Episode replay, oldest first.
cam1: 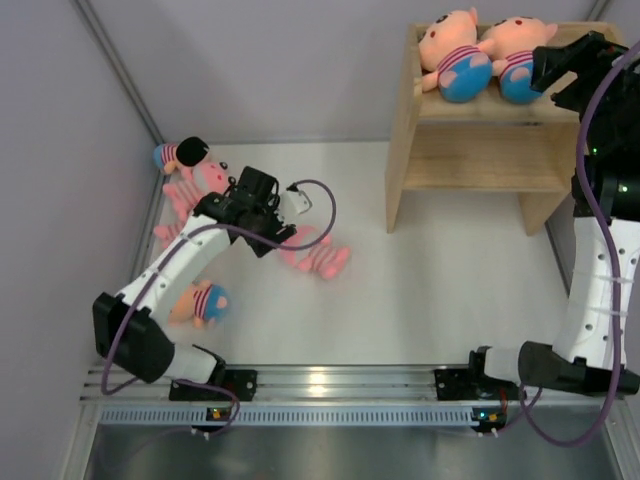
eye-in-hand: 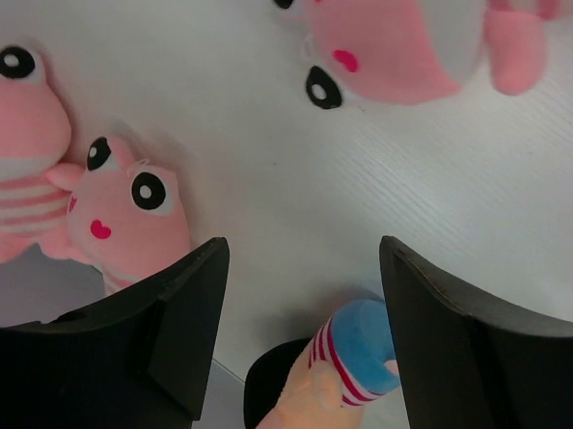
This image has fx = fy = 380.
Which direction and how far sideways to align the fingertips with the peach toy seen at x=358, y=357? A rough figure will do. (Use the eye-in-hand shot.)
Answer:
right 43 mm
